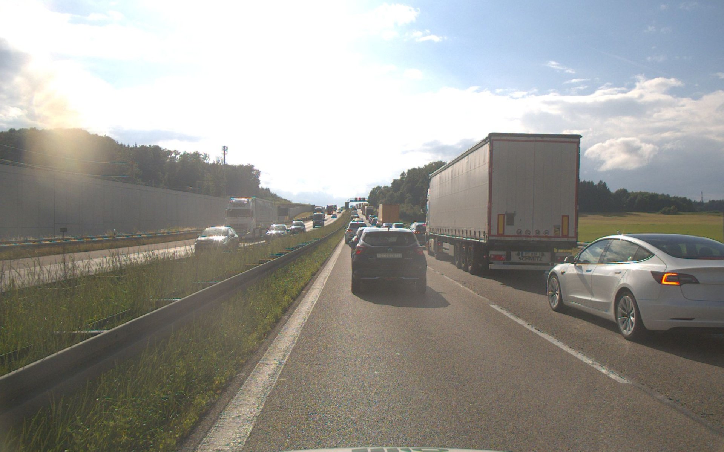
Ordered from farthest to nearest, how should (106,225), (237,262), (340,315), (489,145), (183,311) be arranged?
(106,225), (489,145), (237,262), (340,315), (183,311)

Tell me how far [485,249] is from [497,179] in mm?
3024

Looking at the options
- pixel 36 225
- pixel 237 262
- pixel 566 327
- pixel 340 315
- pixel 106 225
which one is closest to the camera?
pixel 566 327

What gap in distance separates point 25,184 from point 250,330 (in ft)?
147

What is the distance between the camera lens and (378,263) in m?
13.6

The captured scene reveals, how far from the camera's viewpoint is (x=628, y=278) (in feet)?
28.4

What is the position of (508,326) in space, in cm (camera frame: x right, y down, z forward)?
(220, 156, 954)

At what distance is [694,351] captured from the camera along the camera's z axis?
762cm

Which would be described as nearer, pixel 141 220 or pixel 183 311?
pixel 183 311

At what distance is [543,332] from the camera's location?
8899 mm

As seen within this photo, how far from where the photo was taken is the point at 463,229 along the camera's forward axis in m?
21.0

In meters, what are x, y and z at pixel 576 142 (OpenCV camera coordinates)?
(5.87, -2.15, 17.14)

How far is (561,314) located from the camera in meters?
10.8

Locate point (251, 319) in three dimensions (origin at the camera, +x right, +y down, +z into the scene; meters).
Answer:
(-1.65, 1.31, 8.62)

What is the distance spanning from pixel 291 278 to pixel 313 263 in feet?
22.4

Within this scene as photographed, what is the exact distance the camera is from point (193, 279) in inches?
319

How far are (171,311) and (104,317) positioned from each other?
1.92ft

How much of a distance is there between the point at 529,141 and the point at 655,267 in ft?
30.7

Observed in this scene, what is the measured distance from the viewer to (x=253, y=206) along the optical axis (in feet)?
200

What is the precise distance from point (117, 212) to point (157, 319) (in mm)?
62840

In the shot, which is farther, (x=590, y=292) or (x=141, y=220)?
(x=141, y=220)

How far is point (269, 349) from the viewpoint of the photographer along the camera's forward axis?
750 centimetres

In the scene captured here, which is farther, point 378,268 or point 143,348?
point 378,268
